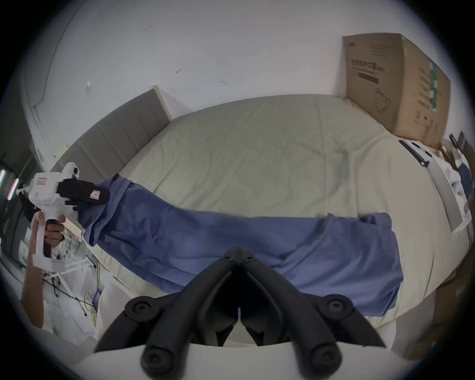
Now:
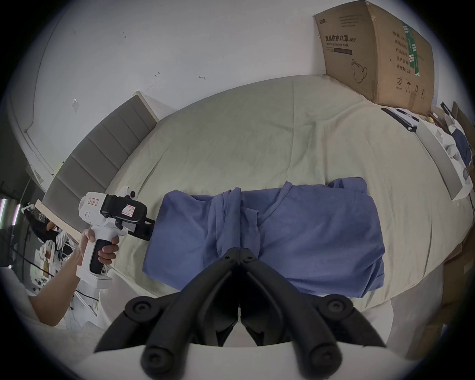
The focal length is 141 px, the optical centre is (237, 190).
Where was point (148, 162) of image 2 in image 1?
[162, 163]
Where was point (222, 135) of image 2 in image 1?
[250, 148]
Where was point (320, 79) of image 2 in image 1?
[341, 102]
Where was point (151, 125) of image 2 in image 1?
[164, 123]
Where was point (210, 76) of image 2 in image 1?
[232, 81]
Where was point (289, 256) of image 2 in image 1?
[329, 285]
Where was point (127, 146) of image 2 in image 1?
[137, 140]
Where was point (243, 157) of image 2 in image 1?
[277, 179]
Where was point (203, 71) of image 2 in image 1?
[226, 76]
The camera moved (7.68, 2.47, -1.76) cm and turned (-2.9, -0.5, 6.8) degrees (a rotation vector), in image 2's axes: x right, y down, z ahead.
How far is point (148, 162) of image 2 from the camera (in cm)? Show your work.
Match in image 1: (162, 163)
Lens distortion: too large to triangulate
Depth by eye ≈ 53.8 cm
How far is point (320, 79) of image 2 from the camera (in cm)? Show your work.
Match in image 1: (341, 102)
Lens distortion: too large to triangulate
Depth by eye ≈ 57.7 cm
